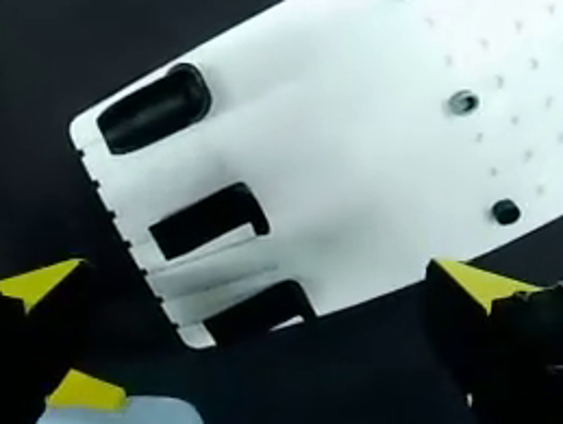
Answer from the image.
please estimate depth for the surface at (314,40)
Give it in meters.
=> 0.201 m.
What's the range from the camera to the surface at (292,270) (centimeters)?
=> 24.4 cm.
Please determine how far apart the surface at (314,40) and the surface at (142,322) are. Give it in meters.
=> 0.201 m.
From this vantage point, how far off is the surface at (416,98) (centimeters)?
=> 20.2 cm.
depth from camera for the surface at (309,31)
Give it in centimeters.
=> 20.0 cm.
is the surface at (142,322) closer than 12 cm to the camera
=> Nope.
